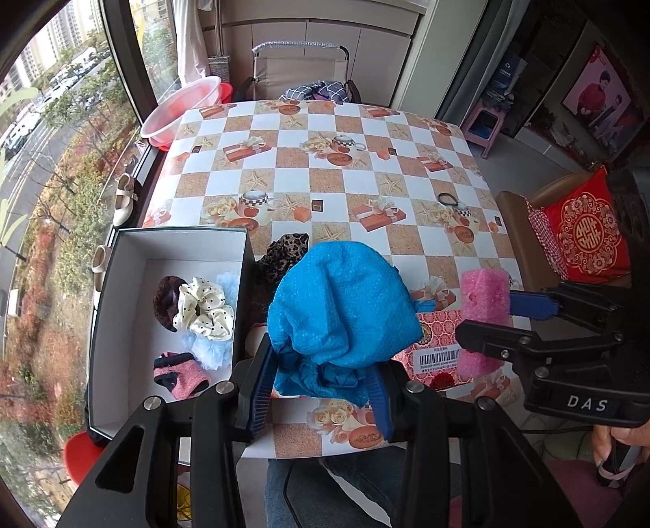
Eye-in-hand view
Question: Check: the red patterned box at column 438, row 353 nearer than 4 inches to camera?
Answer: No

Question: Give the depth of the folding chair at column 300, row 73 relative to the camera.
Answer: The camera is separated from the folding chair at column 300, row 73 by 31.6 inches.

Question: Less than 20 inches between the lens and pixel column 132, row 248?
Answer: Yes

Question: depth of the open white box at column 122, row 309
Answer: The z-distance from the camera to the open white box at column 122, row 309 is 11.0 inches.

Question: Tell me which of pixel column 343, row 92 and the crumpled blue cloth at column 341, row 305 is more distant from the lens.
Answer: Of pixel column 343, row 92 and the crumpled blue cloth at column 341, row 305, the one with the larger depth is pixel column 343, row 92.

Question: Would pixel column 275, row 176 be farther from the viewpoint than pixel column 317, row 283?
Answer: Yes

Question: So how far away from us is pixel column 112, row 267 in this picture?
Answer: The image puts pixel column 112, row 267 at a depth of 10.0 inches.

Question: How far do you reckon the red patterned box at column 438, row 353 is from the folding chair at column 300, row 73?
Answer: From the red patterned box at column 438, row 353 to the folding chair at column 300, row 73 it is 44.4 inches.

